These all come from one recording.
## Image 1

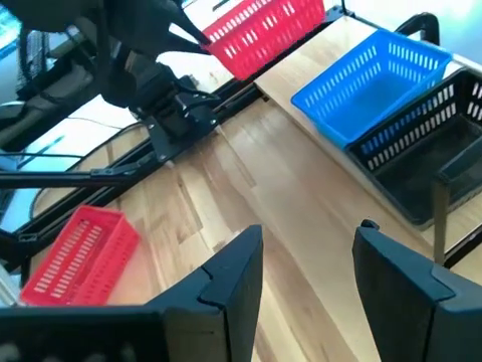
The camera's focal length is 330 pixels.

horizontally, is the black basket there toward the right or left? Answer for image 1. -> Right.
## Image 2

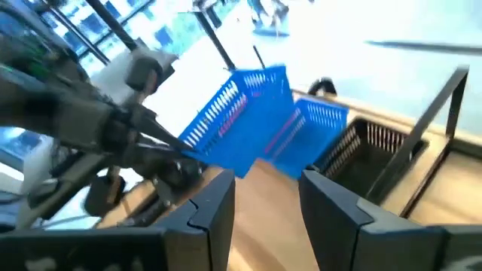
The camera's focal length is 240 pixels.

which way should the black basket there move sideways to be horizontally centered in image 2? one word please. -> Left.
